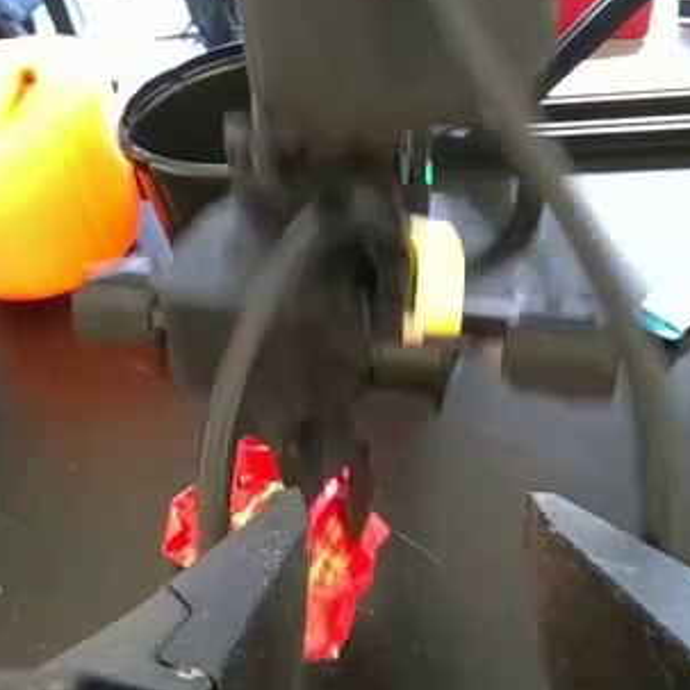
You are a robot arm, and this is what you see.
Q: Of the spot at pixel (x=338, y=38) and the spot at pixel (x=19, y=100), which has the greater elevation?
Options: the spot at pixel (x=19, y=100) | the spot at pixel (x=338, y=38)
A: the spot at pixel (x=338, y=38)
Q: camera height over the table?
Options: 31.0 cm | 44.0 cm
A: 31.0 cm
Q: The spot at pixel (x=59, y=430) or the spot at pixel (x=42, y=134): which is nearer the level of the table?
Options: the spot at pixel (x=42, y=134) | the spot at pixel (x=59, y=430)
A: the spot at pixel (x=59, y=430)
